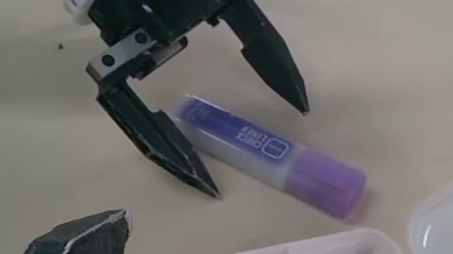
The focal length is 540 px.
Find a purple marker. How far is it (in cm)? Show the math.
Position in the image: (274, 160)
Opposite edges: (172, 110), (358, 198)
Span in the image = √((358 − 172)² + (198 − 110)²) = 206 px
Actual span ≈ 11.2 cm
Depth = focal length × actual span ÷ span in the image = 540 × 11.2 ÷ 206 = 29.4 cm
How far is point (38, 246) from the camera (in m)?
0.07
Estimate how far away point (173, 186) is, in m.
0.28
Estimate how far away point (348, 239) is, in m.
0.26
